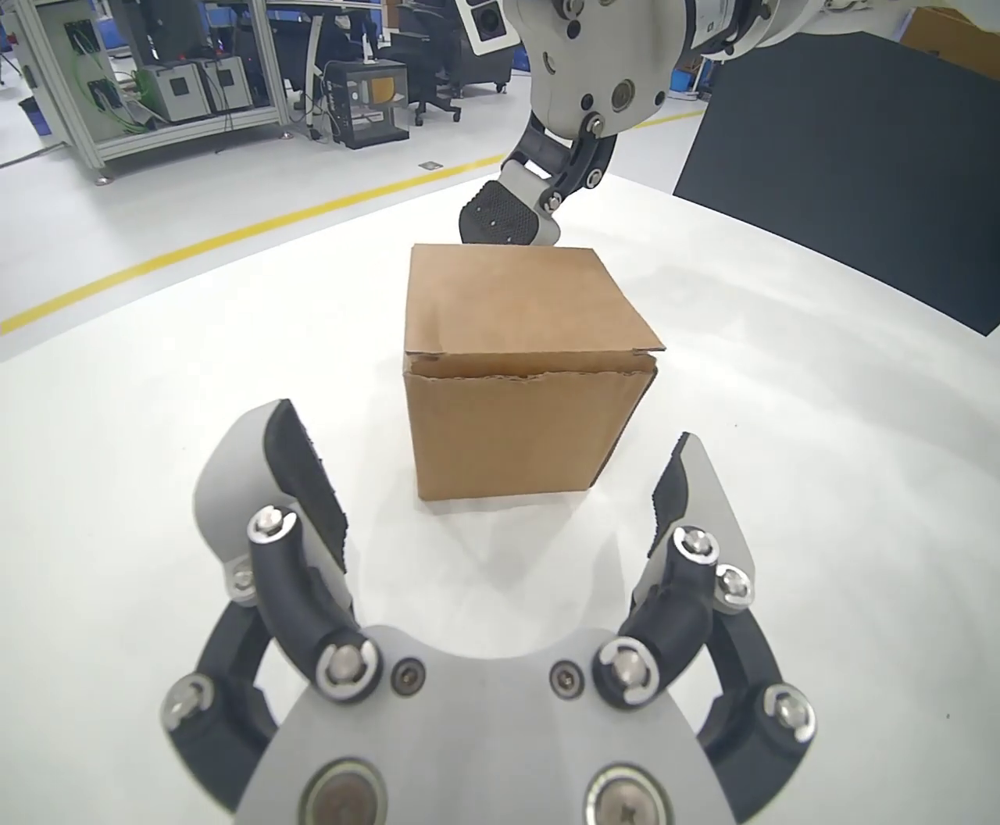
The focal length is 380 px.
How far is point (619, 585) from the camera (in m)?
0.159
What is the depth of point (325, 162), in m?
2.142
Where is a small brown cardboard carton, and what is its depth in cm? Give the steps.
Location: (529, 365)
Edges: (404, 373), (655, 369)
Size in pixels = sqrt((655 - 404)^2 + (373 - 369)^2) = 251 px
Real size: about 8.0 cm
Distance = focal length * real size / size in pixels = 380 * 8.0 / 251 = 12.1 cm
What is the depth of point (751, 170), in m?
0.781
